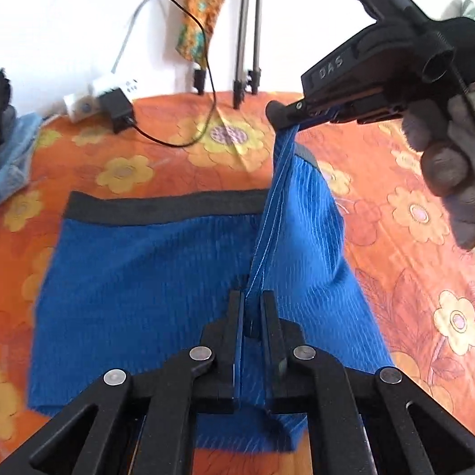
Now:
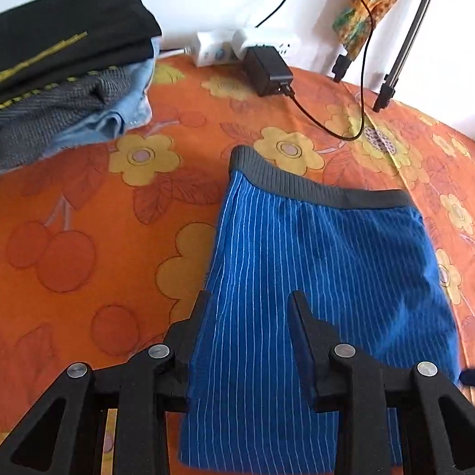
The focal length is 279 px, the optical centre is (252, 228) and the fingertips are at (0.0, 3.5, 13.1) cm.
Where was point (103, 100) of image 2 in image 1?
out of view
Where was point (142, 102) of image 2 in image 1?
[11, 171]
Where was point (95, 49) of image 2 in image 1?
out of view
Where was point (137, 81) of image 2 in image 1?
[5, 157]
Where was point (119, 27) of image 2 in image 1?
out of view
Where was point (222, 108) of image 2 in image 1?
[79, 155]
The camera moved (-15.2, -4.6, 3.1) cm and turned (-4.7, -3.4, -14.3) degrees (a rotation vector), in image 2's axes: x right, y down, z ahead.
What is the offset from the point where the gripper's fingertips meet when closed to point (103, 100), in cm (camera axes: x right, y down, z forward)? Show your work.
Match in image 1: out of view, so can't triangulate
Depth ≈ 16.3 cm
Right of the camera ≈ -10.7 cm
Down from the camera ≈ -9.1 cm
From the fingertips = (right, down, depth) − fingertips = (-10.7, -9.1, 16.3) − (0.0, 3.5, 13.1) = (-10.7, -12.6, 3.2) cm
Between the fingers? no
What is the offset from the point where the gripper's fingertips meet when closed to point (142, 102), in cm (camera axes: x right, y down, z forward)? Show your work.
Match in image 1: (11, 171)
Lens distortion: too large to triangulate
Depth ≈ 21.5 cm
Right of the camera ≈ -9.8 cm
Down from the camera ≈ -11.1 cm
From the fingertips = (right, down, depth) − fingertips = (-9.8, -11.1, 21.5) − (0.0, 3.5, 13.1) = (-9.8, -14.6, 8.4) cm
Between the fingers? no
